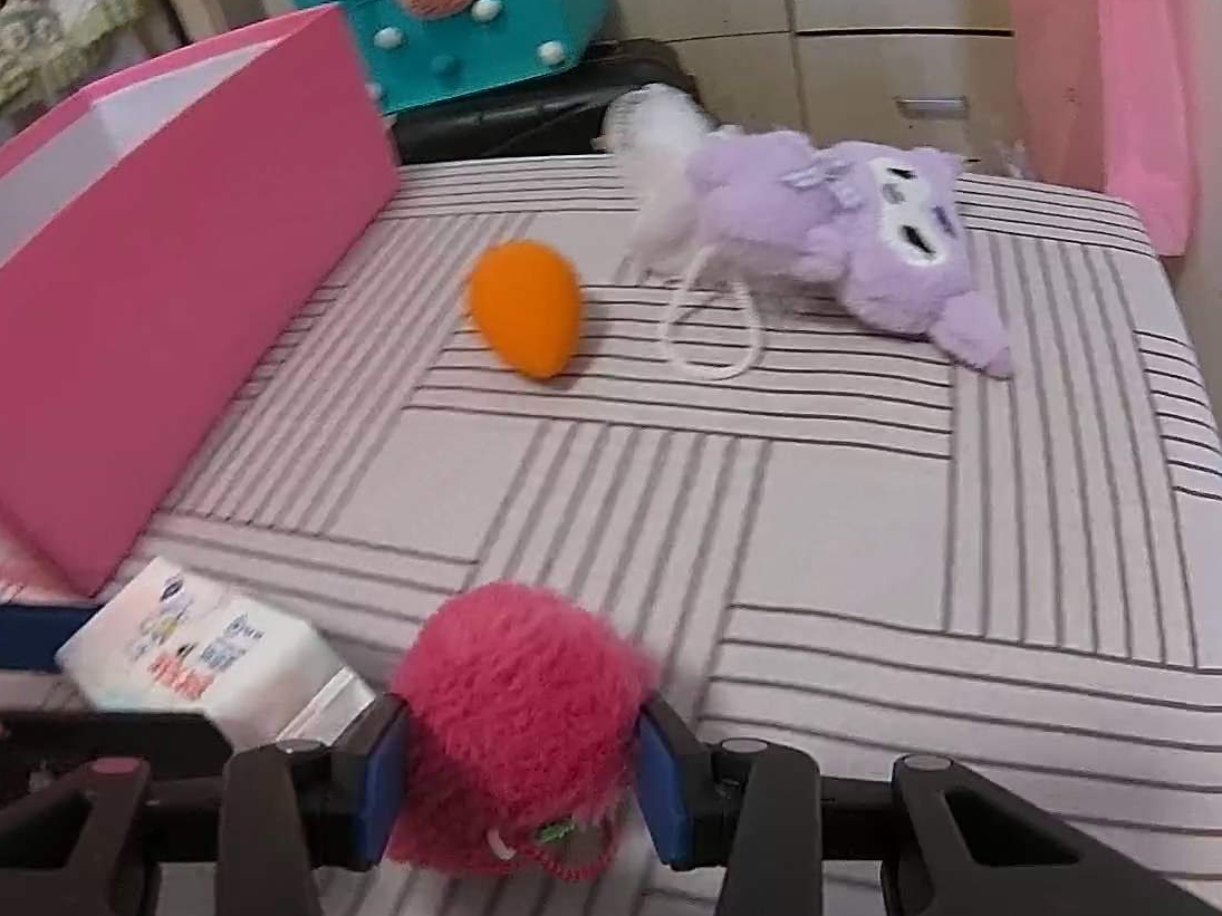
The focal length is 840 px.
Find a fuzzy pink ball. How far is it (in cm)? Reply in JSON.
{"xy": [522, 693], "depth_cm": 13.1}
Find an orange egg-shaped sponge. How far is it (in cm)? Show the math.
Pixel: (522, 286)
Endpoints: (469, 310), (580, 310)
Size in the image = 580 - 469 = 111 px
Real size ~ 3.8 cm
Depth = focal length * real size / size in the image = 840 * 3.8 / 111 = 28.8 cm
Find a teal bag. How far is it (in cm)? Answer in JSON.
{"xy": [467, 3], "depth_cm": 76.5}
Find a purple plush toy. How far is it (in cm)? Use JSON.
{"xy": [863, 220], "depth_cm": 23.6}
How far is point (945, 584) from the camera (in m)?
0.192
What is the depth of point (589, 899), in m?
0.164
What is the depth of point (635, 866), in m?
0.167
